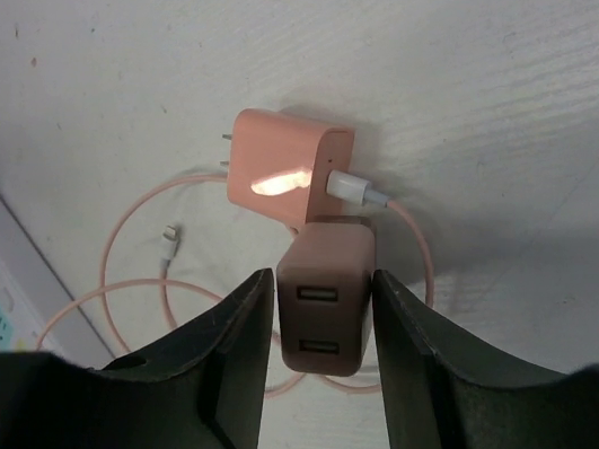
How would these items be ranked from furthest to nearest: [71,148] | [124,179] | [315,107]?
1. [71,148]
2. [124,179]
3. [315,107]

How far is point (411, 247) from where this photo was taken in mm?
174

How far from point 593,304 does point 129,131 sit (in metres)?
0.246

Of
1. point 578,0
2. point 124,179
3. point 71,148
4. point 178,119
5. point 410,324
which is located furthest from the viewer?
point 71,148

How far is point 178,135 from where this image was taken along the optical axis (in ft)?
0.788

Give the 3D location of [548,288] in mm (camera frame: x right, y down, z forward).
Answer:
(86, 22, 148)

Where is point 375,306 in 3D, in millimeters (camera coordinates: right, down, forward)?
(25, 27, 145)

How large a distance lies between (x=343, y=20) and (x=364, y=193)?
0.070m

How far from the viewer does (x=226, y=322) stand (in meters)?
0.098

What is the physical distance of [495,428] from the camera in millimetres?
50

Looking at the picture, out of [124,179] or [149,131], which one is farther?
[124,179]

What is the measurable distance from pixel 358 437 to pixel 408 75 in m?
0.163

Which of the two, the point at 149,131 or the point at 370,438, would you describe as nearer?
the point at 370,438

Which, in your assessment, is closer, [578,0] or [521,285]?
[578,0]

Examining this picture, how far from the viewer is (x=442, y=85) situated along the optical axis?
0.512 feet

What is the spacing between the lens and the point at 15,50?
31.9 centimetres

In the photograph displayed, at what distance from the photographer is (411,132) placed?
0.545 feet

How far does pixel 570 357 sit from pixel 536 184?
0.062 m

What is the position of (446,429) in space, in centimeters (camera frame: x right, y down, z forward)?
(2.1, 2.9, 6.2)

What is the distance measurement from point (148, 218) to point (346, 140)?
5.82 inches

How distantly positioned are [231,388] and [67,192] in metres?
0.276

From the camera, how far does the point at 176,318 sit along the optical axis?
0.272 meters

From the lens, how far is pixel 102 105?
274mm
